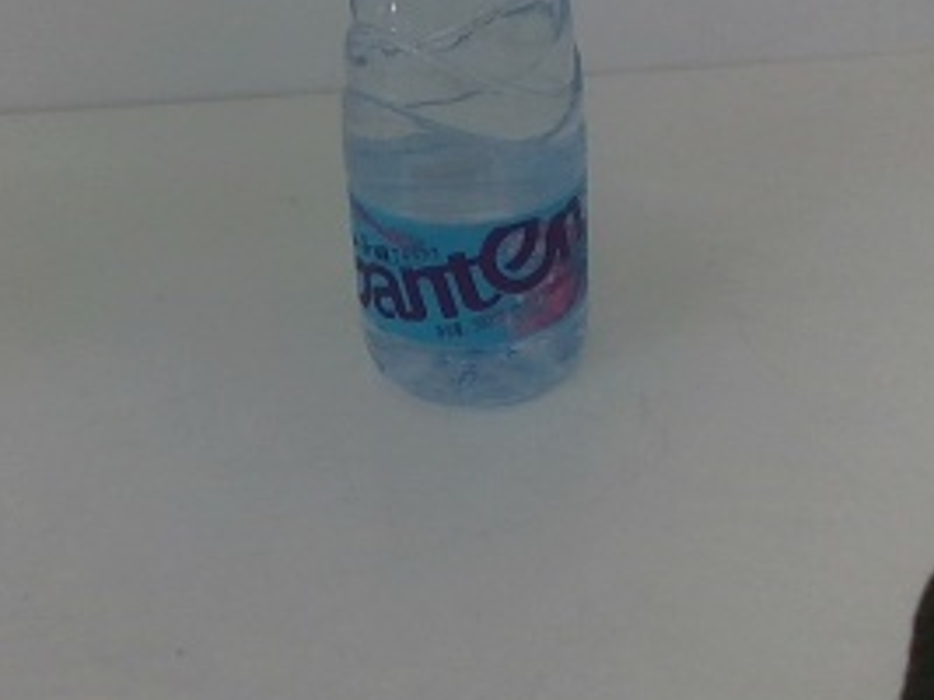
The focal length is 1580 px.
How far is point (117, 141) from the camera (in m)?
0.623
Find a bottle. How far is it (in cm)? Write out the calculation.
Pixel: (463, 71)
Endpoints: (346, 93), (580, 82)
Size in pixels = √((580 − 346)² + (93 − 82)²) = 234 px
Actual size ≈ 6.0 cm
Distance = focal length × actual size / size in pixels = 1580 × 6.0 / 234 = 40.5 cm
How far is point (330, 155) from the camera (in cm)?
59.3
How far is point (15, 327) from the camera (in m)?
0.499
